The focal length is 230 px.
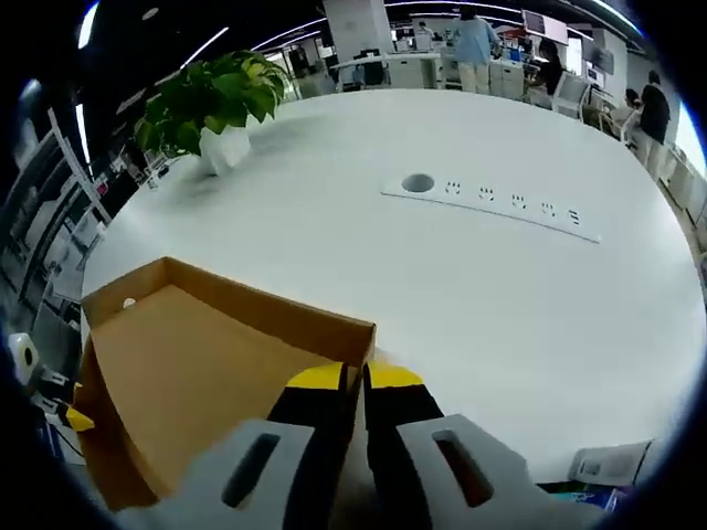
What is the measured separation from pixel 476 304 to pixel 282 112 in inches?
35.43

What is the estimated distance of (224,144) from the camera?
1.370ft

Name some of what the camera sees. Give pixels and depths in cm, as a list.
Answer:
- lid [210,364]: 15.4 cm
- potted green plant [210,104]: 30.8 cm

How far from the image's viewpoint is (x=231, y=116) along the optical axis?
0.350m

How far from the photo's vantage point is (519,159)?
10.53 inches

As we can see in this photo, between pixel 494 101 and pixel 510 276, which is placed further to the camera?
pixel 494 101

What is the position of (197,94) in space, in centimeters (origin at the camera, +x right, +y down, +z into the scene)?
(-30.1, -31.9, 28.0)

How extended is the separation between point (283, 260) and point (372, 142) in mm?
260

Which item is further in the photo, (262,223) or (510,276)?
(262,223)

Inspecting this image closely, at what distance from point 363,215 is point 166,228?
1.462ft

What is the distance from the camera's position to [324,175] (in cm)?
32.7

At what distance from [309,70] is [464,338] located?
19.825 feet

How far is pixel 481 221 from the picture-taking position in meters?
0.214

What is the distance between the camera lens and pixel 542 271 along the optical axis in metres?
0.163

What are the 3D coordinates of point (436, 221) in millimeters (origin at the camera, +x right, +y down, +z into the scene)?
(84, -41, 226)

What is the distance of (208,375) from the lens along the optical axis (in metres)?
0.145

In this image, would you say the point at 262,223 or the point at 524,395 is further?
the point at 262,223

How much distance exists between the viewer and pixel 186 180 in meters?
0.545
